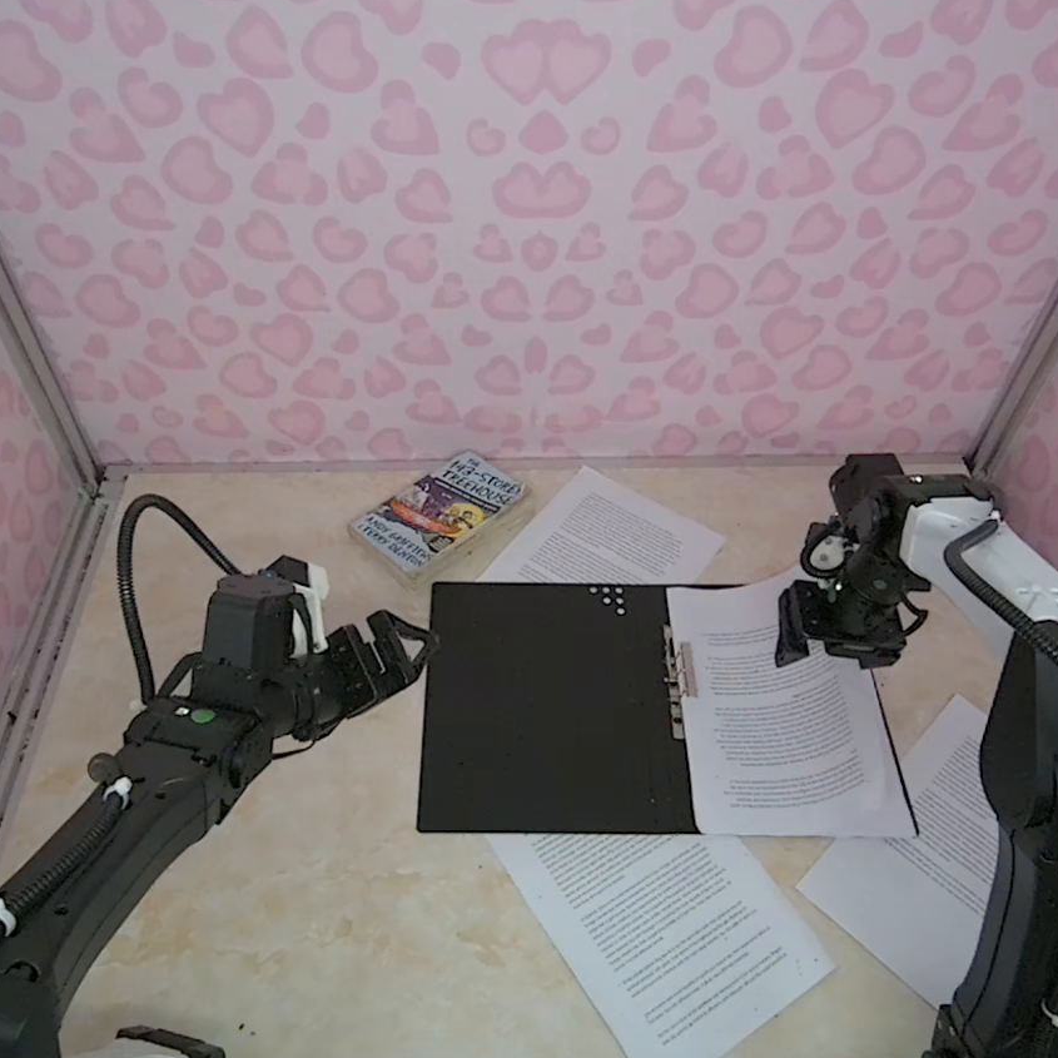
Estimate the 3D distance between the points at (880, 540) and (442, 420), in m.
0.607
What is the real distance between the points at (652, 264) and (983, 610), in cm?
57.0
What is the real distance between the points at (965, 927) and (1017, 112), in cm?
78.2
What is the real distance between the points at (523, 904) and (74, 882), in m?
0.488
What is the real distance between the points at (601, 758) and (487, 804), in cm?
12.6
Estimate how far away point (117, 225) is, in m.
1.003
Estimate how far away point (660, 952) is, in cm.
84.6
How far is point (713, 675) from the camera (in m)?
1.023
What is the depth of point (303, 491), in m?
1.214
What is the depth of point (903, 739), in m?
0.975
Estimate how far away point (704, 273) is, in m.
1.064
